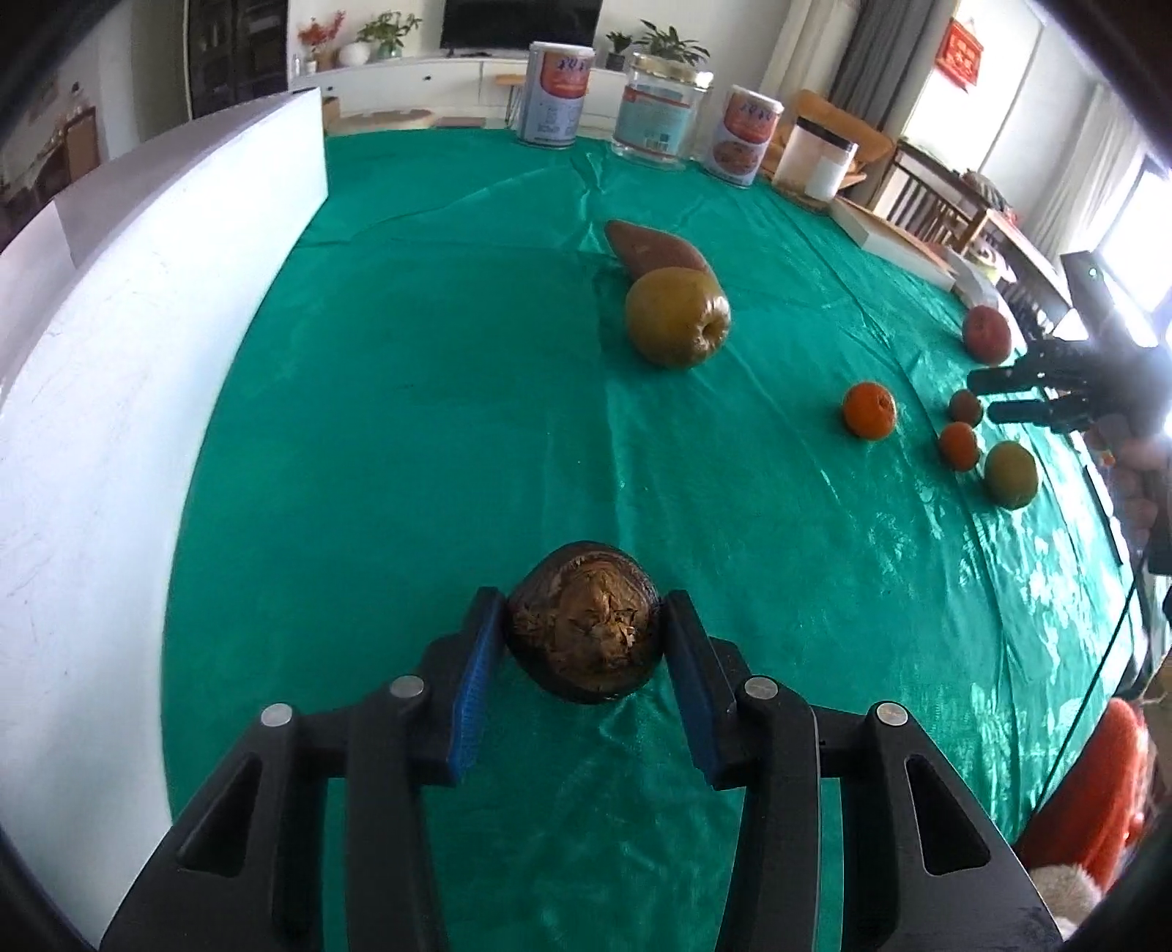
Suppose the dark round fruit near [584, 633] and the brown sweet potato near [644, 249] were shifted, keeping their distances from the camera, so it looked straight through both. Which would be at the back, the brown sweet potato or the dark round fruit near [584, 633]?
The brown sweet potato.
If the image is covered over from the bottom upward, is the brown sweet potato hidden before the dark round fruit near [584, 633]?
No.
